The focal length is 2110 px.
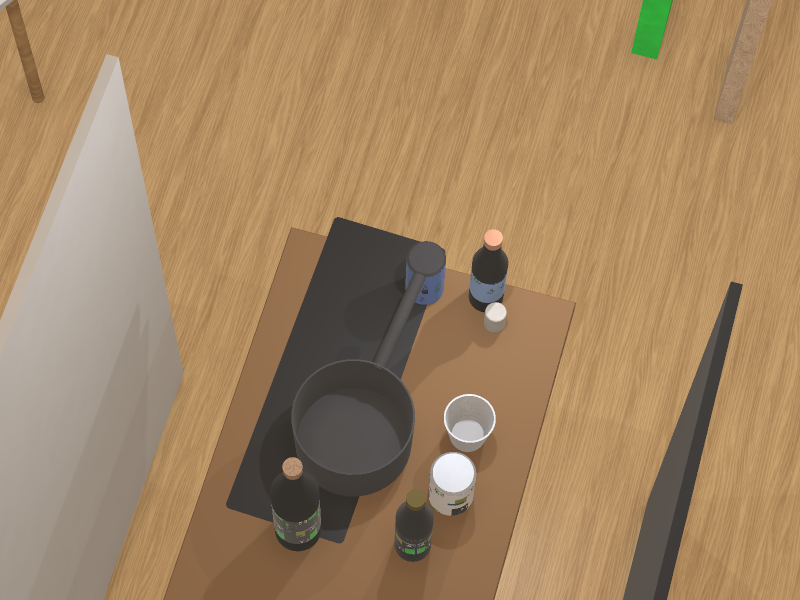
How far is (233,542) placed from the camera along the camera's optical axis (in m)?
3.429

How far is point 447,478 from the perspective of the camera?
3364 millimetres

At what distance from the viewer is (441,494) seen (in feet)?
11.047

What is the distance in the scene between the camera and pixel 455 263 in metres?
4.622

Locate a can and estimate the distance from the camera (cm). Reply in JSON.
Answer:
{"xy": [452, 483], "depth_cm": 336.0}

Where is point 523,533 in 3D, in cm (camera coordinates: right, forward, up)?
(25.6, 437.0, -48.4)

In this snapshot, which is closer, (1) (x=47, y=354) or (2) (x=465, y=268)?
(1) (x=47, y=354)

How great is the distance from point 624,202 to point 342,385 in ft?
4.456

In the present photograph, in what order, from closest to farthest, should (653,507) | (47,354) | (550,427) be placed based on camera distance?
(47,354) → (653,507) → (550,427)

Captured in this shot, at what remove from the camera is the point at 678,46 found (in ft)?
15.937

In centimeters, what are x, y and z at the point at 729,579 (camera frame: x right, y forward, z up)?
(67.8, 433.6, -57.5)

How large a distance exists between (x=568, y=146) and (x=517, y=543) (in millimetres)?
943

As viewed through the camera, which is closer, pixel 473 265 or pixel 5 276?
pixel 473 265

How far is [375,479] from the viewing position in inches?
134.00

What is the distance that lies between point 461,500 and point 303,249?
1.817 ft

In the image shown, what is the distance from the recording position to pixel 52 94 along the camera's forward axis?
15.682 ft

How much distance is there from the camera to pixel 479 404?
136.65 inches

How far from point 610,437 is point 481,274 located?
1083 mm
